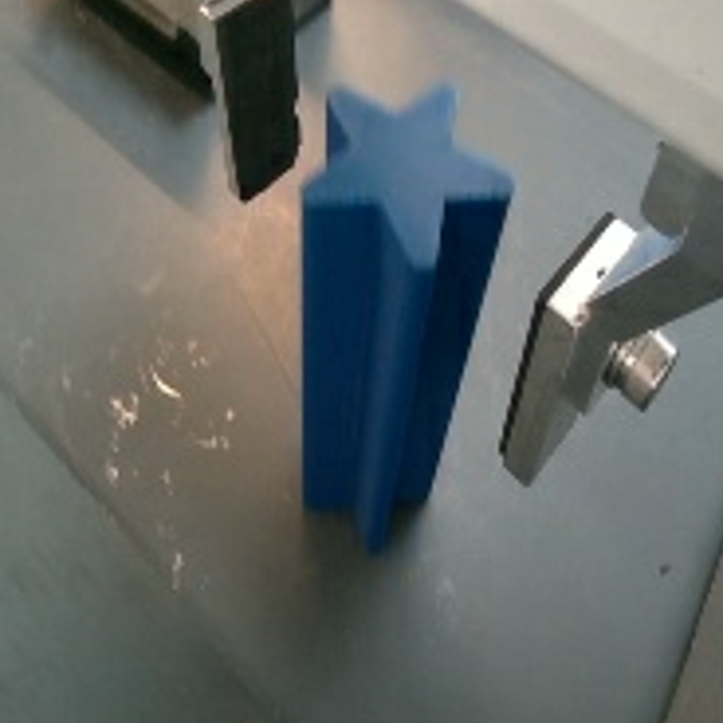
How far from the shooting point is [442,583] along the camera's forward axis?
0.192 meters

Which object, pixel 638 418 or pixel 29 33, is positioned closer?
pixel 638 418

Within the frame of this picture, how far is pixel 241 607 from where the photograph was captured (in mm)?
184

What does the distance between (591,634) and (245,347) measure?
13.9cm

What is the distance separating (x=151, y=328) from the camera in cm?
22.9

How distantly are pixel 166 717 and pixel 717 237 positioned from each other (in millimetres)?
134

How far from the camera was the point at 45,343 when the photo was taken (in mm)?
222

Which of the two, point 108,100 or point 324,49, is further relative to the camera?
point 324,49

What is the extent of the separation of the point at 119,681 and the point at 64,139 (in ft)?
0.656

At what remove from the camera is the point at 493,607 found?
189 mm

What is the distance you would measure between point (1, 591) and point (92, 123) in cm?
18.7

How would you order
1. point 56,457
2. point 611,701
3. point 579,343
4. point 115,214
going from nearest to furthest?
point 579,343
point 611,701
point 56,457
point 115,214

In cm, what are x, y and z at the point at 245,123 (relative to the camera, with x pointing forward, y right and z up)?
(14.5, -2.7, 4.2)

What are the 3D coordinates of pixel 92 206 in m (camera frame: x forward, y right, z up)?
(0.255, -0.112, 0.048)

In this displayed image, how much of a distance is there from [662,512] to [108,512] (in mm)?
185

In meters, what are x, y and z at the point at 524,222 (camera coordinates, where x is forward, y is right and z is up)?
(0.268, 0.070, 0.045)

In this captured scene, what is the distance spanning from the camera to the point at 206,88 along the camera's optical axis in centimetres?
29.4

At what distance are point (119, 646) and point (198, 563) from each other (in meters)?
0.042

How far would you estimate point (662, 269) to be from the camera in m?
0.092

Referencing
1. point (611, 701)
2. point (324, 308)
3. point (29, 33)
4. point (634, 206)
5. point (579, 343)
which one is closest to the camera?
point (579, 343)

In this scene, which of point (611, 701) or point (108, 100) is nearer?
point (611, 701)

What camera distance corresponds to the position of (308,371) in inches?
5.96

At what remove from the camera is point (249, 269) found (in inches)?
9.65
